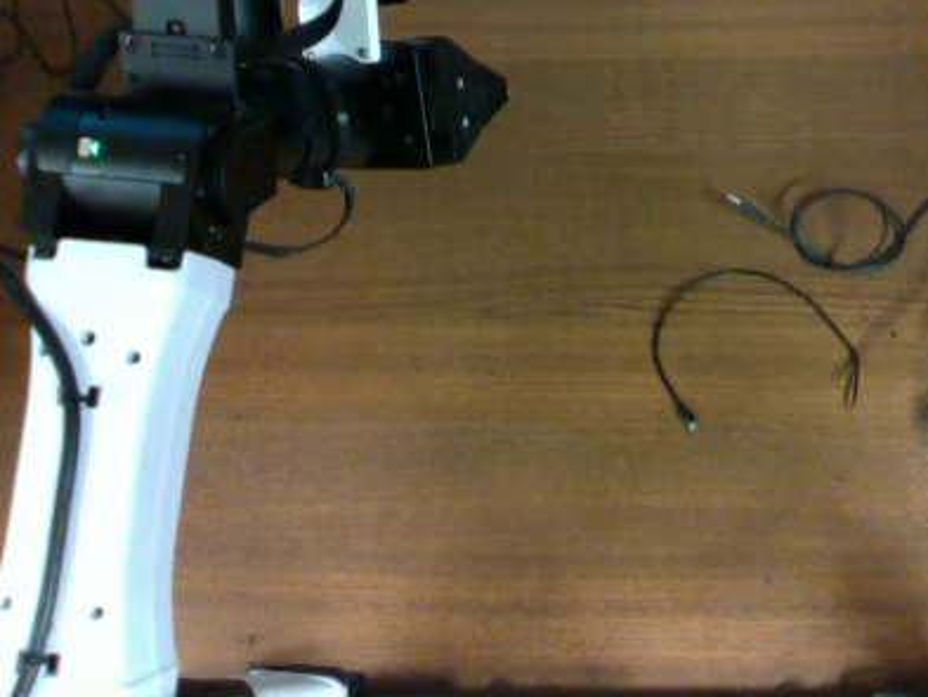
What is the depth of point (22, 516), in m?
0.398
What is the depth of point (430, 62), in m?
0.550
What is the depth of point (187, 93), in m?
0.464
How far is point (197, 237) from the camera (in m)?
0.415
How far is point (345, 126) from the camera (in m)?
0.536
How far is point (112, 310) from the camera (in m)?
0.405
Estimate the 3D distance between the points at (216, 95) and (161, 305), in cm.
10.5
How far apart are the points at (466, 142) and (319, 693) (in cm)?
34.5
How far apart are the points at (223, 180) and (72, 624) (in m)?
0.172
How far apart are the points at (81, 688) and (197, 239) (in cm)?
16.7
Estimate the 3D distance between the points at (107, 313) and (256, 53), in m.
0.149
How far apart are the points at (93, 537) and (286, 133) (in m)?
0.201
